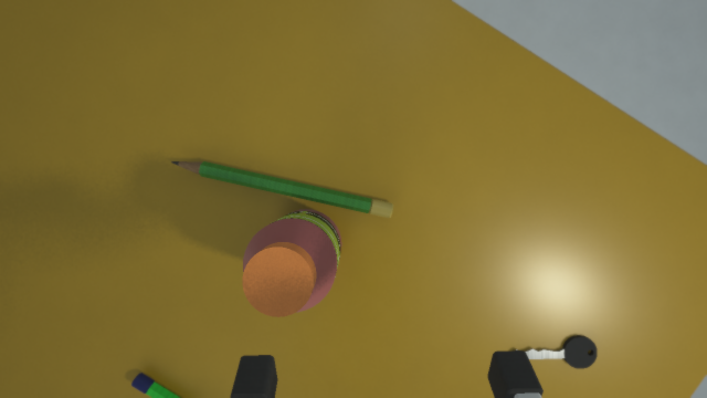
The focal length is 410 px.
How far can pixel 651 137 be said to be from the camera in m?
0.26

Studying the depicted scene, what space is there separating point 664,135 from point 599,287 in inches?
37.56

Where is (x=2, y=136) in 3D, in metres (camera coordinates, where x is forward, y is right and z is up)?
(0.264, -0.228, 0.041)

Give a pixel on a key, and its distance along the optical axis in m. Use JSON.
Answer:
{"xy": [569, 352], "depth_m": 0.264}

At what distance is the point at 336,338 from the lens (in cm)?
26.9

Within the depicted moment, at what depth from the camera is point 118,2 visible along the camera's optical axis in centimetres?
25.8

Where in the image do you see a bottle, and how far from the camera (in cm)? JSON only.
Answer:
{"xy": [292, 263], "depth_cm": 17.1}

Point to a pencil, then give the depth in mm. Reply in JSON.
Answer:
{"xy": [289, 188], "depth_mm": 254}

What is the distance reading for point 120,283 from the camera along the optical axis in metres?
0.27

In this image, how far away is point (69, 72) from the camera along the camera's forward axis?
0.856 ft

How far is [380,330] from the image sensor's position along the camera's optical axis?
0.879ft

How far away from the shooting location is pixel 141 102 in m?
0.26

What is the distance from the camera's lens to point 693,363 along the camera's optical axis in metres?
0.27

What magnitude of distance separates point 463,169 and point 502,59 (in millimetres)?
73

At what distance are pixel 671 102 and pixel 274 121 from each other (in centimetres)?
110.0

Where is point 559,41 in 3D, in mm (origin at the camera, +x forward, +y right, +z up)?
(973, 493, 377)

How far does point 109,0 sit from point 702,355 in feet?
1.46
